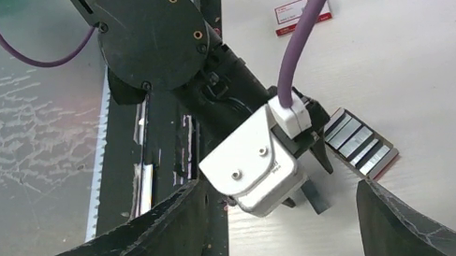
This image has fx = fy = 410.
- If the gripper moves 20 cm in the direction it points, is it still short of the small box at column 288, row 11, or not? Reply YES or NO.
- YES.
- L/R offset to the small box at column 288, row 11 from the tips?
- Right 0.5 cm.
